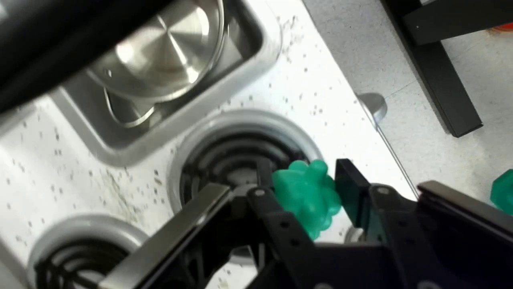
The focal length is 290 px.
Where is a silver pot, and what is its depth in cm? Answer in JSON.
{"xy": [152, 68], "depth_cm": 24.1}
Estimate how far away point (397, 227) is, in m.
0.095
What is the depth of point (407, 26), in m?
0.706
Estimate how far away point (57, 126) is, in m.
0.253
